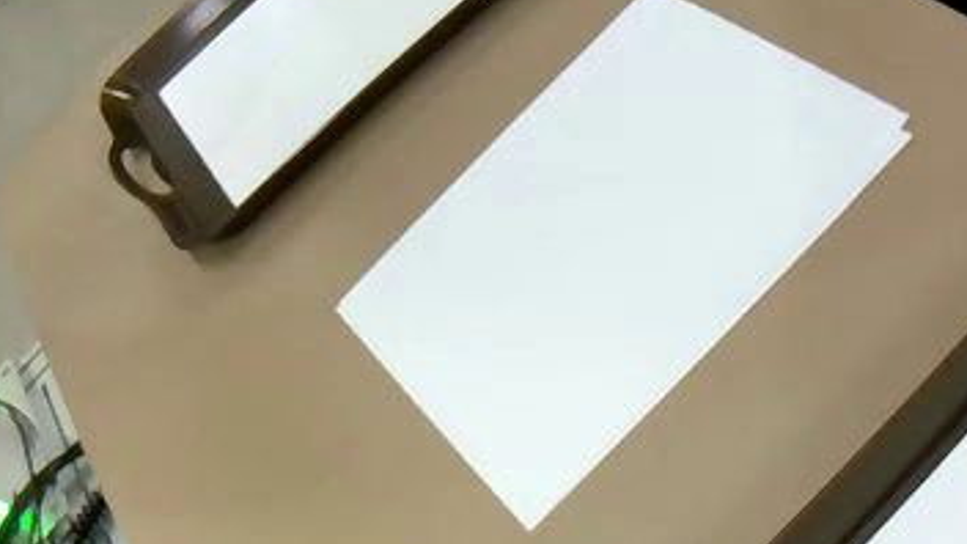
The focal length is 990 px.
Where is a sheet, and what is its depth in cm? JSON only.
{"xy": [685, 157], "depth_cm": 56.5}
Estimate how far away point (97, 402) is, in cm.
66.3
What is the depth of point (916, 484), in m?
0.429
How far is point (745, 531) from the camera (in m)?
0.458
